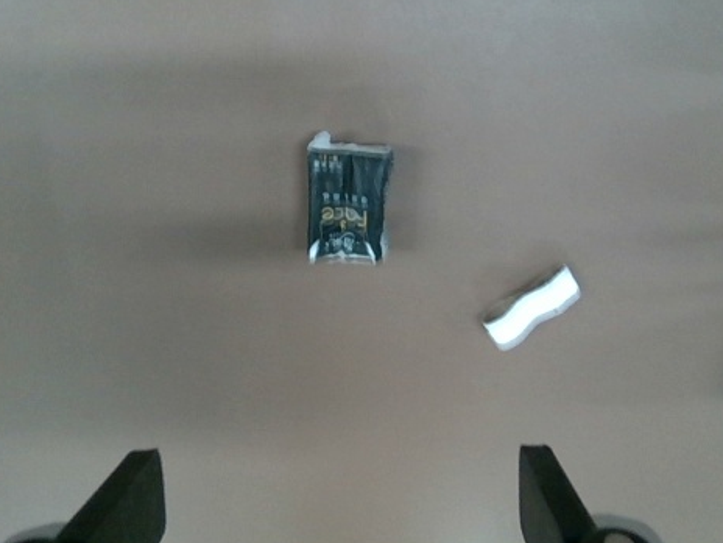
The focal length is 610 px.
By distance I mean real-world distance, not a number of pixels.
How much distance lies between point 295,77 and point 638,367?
32.3cm

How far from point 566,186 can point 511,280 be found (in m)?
0.075

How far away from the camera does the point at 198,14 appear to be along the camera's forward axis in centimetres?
36.4

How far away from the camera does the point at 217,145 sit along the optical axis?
396 mm

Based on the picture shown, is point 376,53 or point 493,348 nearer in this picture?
point 376,53

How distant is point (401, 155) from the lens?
1.291 feet

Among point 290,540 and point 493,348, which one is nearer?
point 493,348

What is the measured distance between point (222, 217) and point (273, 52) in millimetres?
116

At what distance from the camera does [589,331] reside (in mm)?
436

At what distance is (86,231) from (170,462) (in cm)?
19.9

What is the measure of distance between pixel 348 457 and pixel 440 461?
0.240 feet

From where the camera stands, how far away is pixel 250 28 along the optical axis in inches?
14.41

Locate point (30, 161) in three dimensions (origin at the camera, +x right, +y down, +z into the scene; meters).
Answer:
(-0.221, -0.074, 0.405)

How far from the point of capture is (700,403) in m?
0.455

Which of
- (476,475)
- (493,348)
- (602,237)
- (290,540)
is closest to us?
(602,237)

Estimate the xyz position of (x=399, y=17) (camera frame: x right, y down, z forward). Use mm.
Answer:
(23, -155, 359)

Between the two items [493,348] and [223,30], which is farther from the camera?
[493,348]

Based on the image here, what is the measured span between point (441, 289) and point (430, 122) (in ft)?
0.388

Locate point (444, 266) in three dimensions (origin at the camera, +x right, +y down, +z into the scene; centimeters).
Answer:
(5.9, -0.4, 42.2)

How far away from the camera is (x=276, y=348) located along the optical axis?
0.453 metres

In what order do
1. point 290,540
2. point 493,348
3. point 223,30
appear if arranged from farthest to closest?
1. point 290,540
2. point 493,348
3. point 223,30

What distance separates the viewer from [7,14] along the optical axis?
36.9 cm

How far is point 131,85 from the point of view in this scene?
1.255ft
